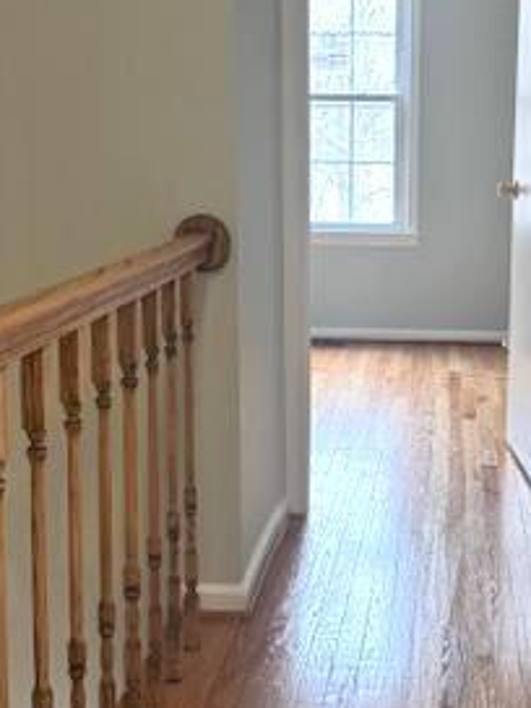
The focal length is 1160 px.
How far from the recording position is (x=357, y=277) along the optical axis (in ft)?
21.3

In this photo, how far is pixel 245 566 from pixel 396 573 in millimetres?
449

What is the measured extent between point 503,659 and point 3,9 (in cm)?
182

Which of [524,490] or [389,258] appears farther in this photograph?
[389,258]

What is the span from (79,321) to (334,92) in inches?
192

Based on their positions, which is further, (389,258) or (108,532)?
(389,258)

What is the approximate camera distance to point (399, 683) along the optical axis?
245cm

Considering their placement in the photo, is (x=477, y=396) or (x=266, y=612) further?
(x=477, y=396)

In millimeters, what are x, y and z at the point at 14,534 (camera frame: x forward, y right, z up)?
(2809, -584, -424)

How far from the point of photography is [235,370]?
273 cm

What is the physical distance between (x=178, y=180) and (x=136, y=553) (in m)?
0.92

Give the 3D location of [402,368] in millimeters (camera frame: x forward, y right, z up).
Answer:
(5777, 686, -72)

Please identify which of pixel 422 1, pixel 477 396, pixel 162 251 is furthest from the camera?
pixel 422 1

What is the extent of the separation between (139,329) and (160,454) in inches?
16.4

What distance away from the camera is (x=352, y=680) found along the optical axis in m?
2.47

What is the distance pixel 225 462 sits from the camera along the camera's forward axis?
2.76m

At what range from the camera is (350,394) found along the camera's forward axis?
521cm

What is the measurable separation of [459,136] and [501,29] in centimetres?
60

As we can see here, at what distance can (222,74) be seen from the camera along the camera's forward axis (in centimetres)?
260

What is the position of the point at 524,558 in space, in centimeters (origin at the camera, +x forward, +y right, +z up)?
(315, 71, -56)

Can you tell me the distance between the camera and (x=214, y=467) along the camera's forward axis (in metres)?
2.76

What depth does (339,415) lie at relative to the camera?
4.83 metres

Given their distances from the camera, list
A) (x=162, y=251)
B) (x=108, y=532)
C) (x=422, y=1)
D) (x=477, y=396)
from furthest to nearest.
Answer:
(x=422, y=1)
(x=477, y=396)
(x=162, y=251)
(x=108, y=532)
